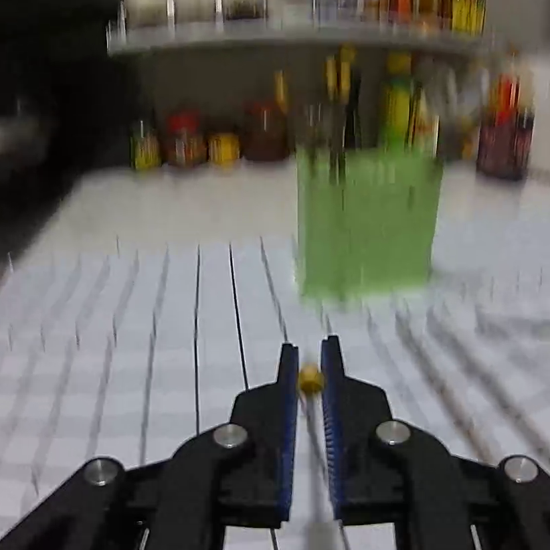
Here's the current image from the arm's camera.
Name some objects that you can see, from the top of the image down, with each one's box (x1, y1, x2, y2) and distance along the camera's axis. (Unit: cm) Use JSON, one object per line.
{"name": "wall shelf", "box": [106, 19, 496, 58], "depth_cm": 60.3}
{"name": "glass jar", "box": [243, 100, 289, 162], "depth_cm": 80.4}
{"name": "red-lidded jar", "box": [165, 111, 206, 168], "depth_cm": 78.4}
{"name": "glass jar", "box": [130, 119, 161, 171], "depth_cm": 78.2}
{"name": "glass jar", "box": [208, 130, 240, 167], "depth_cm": 81.5}
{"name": "green box", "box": [297, 150, 443, 299], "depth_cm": 39.0}

